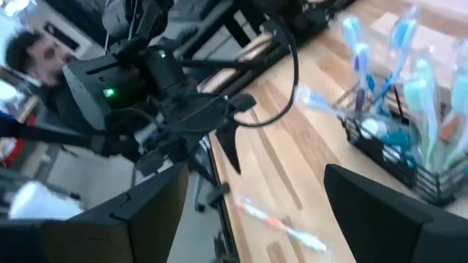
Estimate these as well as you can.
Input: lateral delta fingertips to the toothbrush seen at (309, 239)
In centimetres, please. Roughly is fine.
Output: 10 centimetres to the right
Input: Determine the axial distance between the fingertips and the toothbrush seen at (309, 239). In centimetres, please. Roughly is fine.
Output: 18 centimetres
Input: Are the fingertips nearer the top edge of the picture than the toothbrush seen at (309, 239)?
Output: yes
